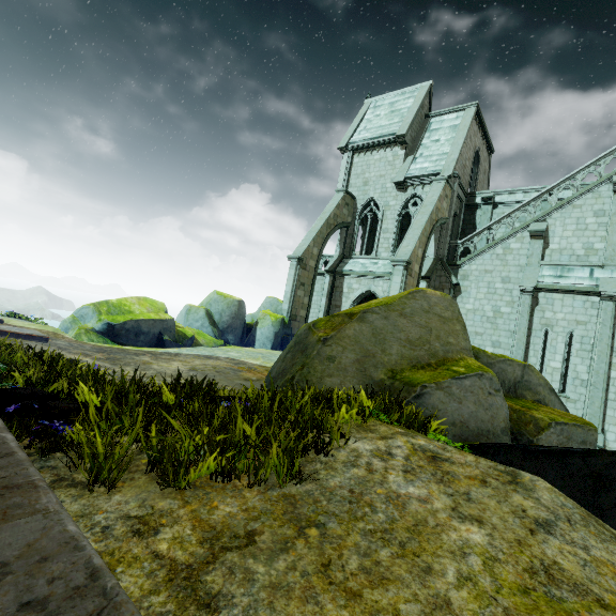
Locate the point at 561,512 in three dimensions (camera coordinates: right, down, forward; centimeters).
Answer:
(191, 154, 259)

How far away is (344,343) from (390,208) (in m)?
18.0

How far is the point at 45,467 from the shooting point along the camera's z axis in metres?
2.64

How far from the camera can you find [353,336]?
8157mm

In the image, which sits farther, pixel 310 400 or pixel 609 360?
pixel 609 360

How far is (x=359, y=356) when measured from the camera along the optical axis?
7827mm

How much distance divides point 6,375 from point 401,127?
25.3 m

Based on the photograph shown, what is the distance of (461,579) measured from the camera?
1925 millimetres

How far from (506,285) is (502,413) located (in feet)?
46.0

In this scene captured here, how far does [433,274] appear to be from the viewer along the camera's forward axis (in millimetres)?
20345

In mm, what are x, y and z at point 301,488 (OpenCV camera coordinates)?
(-52, 1389, 2659)

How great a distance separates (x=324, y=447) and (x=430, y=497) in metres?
0.93

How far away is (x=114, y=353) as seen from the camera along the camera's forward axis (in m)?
9.21

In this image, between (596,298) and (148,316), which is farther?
(596,298)

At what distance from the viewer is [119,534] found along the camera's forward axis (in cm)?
204

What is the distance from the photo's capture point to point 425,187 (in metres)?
22.2

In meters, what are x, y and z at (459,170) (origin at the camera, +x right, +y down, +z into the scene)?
(9.96, -9.05, 22.38)

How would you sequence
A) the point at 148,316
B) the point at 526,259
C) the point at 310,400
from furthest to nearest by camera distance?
1. the point at 526,259
2. the point at 148,316
3. the point at 310,400

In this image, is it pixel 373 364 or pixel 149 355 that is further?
pixel 149 355

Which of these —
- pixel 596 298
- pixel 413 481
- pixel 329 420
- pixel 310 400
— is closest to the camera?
pixel 413 481

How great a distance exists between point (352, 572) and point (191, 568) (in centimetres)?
88

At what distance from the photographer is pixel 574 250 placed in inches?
687

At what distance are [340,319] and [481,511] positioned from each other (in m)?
6.49
